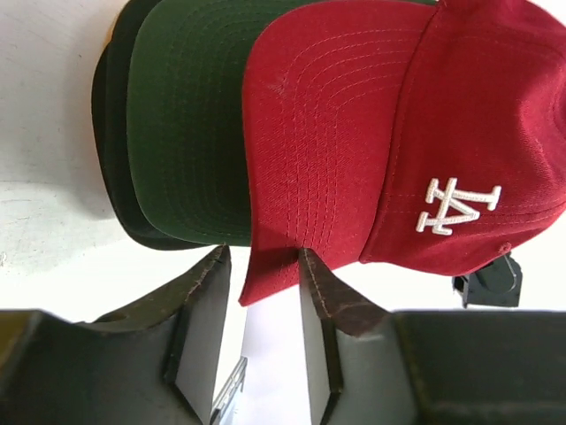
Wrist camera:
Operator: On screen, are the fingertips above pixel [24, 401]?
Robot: Yes
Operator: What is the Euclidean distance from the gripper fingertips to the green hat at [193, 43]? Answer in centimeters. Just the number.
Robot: 10.2
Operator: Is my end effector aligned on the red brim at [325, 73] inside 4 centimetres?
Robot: No
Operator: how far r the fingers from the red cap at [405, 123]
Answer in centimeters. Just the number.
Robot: 8.3
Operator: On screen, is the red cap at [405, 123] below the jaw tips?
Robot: No
